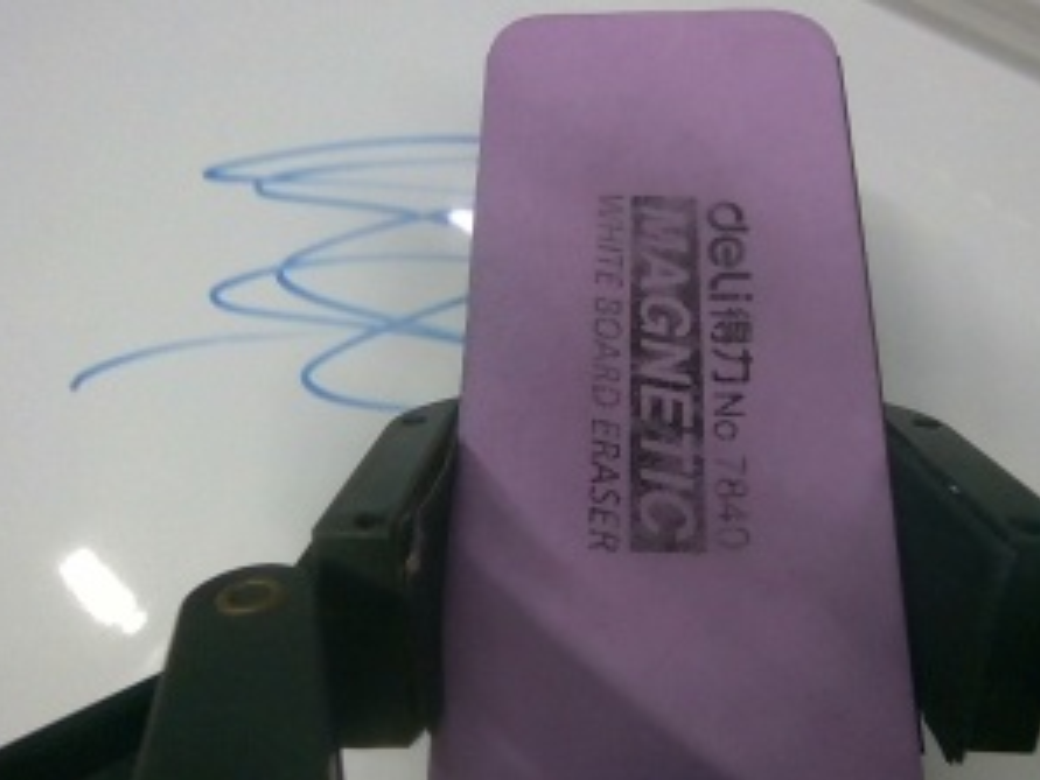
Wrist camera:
The arm must reach the blue scribble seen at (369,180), starting from the purple eraser; which direction across the image is that, left or right?
Answer: left
Relative to the purple eraser, does the blue scribble belong to the foreground or the background of the shot?
Answer: the background
Between saying the purple eraser is on the photo's right and saying it is on the photo's left, which is the mistake, the second or the first?
Answer: the second
